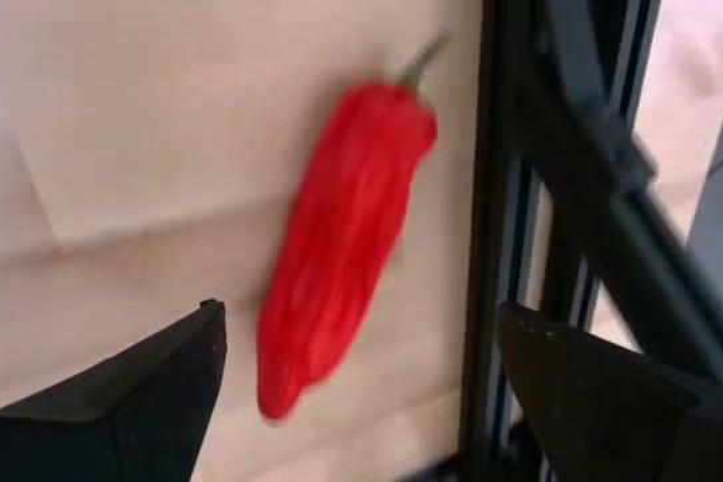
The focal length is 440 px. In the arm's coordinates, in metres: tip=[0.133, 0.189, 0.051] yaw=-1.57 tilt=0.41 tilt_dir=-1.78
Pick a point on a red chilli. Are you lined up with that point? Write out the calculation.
Red chilli: at (344, 241)
Going straight down, the gripper lands at: (304, 245)
Offset right in the picture: about 0.011 m
Offset up in the picture: about 0.003 m
Picture right, in the arm's axes = (cos(yaw), sin(yaw)) = (cos(-1.57), sin(-1.57)) = (0.001, -1.000)
Picture up, in the arm's axes = (-sin(yaw), cos(yaw)) = (1.000, 0.001)
Move = offset right * picture right + offset up * picture up = 0.011 * (0.001, -1.000) + 0.003 * (1.000, 0.001) = (0.003, -0.011) m
Target = tip + move = (0.133, 0.189) + (0.003, -0.011) = (0.136, 0.178) m
Length of the move = sqrt(0.003^2 + (-0.011)^2) = 0.011 m
Lined up (within 0.02 m)? 0.011 < 0.02, so yes
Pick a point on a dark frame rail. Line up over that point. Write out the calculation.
Dark frame rail: at (517, 221)
Going straight down, the gripper lands at: (304, 245)
Offset right in the picture: about 0.102 m
Offset up in the picture: about -0.009 m, after correcting for the viewing angle (in raw pixels, the point is above the landing spot)
Picture right, in the arm's axes = (cos(yaw), sin(yaw)) = (cos(-1.57), sin(-1.57)) = (0.001, -1.000)
Picture up, in the arm's axes = (-sin(yaw), cos(yaw)) = (1.000, 0.001)
Move = offset right * picture right + offset up * picture up = 0.102 * (0.001, -1.000) + (-0.009) * (1.000, 0.001) = (-0.009, -0.102) m
Target = tip + move = (0.133, 0.189) + (-0.009, -0.102) = (0.124, 0.087) m
Length of the move = sqrt((-0.009)^2 + (-0.102)^2) = 0.102 m
Lined up before the move (within 0.02 m)? 0.102 >= 0.02, so no
